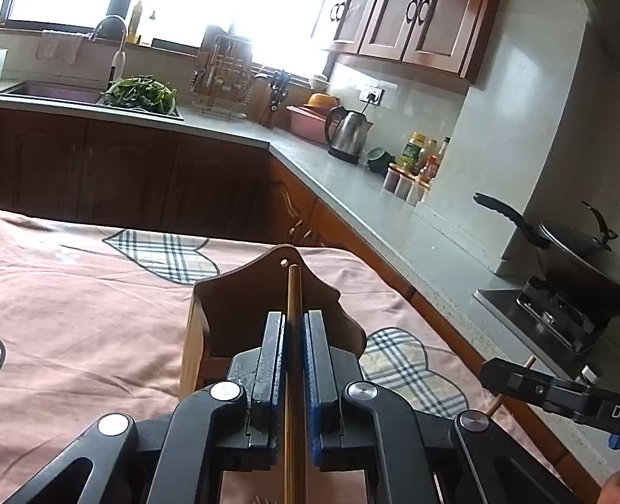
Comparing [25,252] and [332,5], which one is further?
[332,5]

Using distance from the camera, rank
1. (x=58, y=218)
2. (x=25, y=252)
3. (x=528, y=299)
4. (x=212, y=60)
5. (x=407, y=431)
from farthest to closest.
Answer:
(x=212, y=60) > (x=58, y=218) > (x=528, y=299) > (x=25, y=252) > (x=407, y=431)

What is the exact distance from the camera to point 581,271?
1.878 ft

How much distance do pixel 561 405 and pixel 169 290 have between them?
18.70 inches

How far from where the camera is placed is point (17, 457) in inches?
7.58

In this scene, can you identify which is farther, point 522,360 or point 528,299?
point 528,299

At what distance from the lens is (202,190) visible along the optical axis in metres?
1.394

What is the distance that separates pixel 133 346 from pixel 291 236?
2.767ft

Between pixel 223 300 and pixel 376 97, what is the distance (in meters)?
1.680

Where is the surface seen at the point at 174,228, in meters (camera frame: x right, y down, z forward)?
(-0.557, -0.093, 1.433)

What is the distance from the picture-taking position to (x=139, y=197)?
1.299 meters

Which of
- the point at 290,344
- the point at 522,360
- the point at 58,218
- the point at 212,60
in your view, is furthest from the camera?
the point at 212,60

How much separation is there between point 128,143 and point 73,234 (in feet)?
2.649

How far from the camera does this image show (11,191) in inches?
40.35

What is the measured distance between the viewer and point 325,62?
2.044 m

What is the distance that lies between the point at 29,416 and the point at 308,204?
97.0 centimetres

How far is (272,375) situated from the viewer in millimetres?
90

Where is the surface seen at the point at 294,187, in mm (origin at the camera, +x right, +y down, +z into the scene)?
(-51, -216, 1209)

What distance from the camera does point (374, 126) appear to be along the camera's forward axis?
170.8 cm

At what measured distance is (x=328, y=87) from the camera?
6.869 ft

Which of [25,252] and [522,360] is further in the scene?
[522,360]

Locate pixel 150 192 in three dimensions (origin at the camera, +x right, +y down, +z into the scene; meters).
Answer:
(-0.620, -0.226, 1.309)

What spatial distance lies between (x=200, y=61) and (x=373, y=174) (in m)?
0.937
